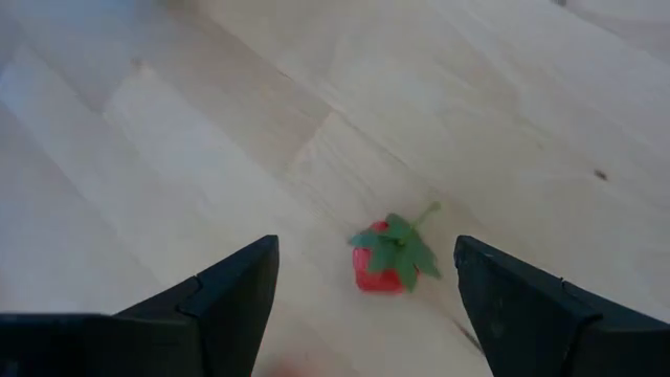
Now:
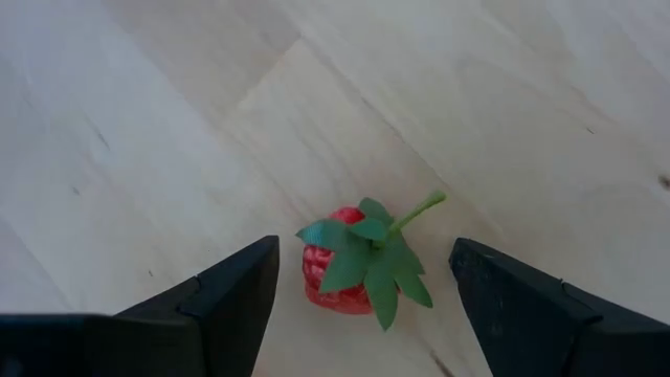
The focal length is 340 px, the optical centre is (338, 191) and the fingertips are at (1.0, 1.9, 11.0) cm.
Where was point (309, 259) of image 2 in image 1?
[356, 257]
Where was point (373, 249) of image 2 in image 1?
[398, 245]
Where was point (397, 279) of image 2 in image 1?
[415, 262]
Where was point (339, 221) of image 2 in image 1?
[374, 230]
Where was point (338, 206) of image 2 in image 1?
[371, 219]
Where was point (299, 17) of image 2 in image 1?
[329, 97]
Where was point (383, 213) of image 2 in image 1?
[402, 221]
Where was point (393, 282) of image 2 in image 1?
[412, 264]
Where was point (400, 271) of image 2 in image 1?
[417, 257]
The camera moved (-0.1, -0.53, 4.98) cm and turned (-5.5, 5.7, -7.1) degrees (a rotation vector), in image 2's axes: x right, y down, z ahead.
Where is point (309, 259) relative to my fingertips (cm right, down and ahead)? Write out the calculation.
In image 1: (356, 257)
Lens distortion: small
Without the rotation = (356, 257) rotated by (5.5, -5.7, 7.1) degrees = (316, 223)
Shift in y = 223 - 259 = -36 px
Pixels from centre = 223 - 191 = 32 px
Depth = (focal length * move down - pixels from centre * move ahead) / shift = (340 * (-0.53) - 32 * 4.98) / (-36) = (-180.2 - 159.36) / (-36) = -339.56 / (-36) = 9.4 cm
Right of the camera = (x - centre x) * depth / focal length = (309 - 338) * 9.4 / 340 = -0.8 cm
Down from the camera = (y - centre y) * depth / focal length = (259 - 191) * 9.4 / 340 = 1.9 cm
From the fingertips = (right, down, depth) - fingertips = (-0.8, 1.9, 9.4) - (1.0, 1.9, 11.0) = (-1.8, 0.0, -1.6) cm
Would closing now pinch that exact spot? yes
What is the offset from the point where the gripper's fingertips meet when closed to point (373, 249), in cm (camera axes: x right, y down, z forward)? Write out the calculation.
In image 1: (398, 245)
Lens distortion: small
Without the rotation = (398, 245) rotated by (5.5, -5.7, 7.1) degrees = (358, 216)
Shift in y = 216 - 249 = -33 px
Pixels from centre = 216 - 191 = 25 px
Depth = (focal length * move down - pixels from centre * move ahead) / shift = (340 * (-0.53) - 25 * 4.98) / (-33) = (-180.2 - 124.5) / (-33) = -304.7 / (-33) = 9.2 cm
Right of the camera = (x - centre x) * depth / focal length = (373 - 338) * 9.2 / 340 = 0.9 cm
Down from the camera = (y - centre y) * depth / focal length = (249 - 191) * 9.2 / 340 = 1.6 cm
From the fingertips = (right, down, depth) - fingertips = (0.9, 1.6, 9.2) - (1.0, 1.9, 11.0) = (-0.1, -0.3, -1.8) cm
Would closing now pinch that exact spot? yes
